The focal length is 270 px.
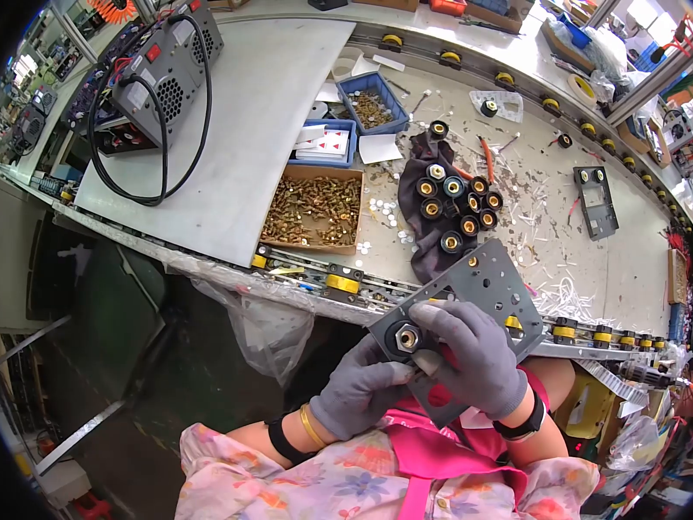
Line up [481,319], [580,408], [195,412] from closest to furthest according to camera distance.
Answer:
1. [481,319]
2. [580,408]
3. [195,412]

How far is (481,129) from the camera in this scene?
474mm

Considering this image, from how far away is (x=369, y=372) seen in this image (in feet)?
0.777

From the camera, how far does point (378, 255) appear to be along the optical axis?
0.437 metres

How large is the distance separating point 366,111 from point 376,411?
504 mm

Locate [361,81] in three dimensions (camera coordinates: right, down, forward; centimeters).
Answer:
(2.4, -36.3, 45.3)

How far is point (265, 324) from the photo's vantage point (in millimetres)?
533

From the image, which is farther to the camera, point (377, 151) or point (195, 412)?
point (195, 412)

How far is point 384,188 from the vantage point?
45.7 centimetres

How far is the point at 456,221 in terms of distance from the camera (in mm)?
420

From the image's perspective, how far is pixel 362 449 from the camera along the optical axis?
0.223m

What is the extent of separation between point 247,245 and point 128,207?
283 millimetres

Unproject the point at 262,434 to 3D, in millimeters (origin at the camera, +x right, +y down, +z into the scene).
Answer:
(-99, 200, 247)

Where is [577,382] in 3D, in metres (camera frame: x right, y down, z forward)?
(0.512, 0.284, 0.379)

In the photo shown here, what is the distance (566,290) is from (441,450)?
0.432m

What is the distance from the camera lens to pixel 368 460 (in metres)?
0.209

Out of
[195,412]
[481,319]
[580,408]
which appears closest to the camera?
[481,319]

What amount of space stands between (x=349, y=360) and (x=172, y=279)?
1017mm

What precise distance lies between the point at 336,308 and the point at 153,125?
43.4cm

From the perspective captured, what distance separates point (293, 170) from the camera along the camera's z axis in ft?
1.445

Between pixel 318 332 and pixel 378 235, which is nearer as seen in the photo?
pixel 378 235

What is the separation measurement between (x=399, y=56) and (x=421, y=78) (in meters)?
0.077
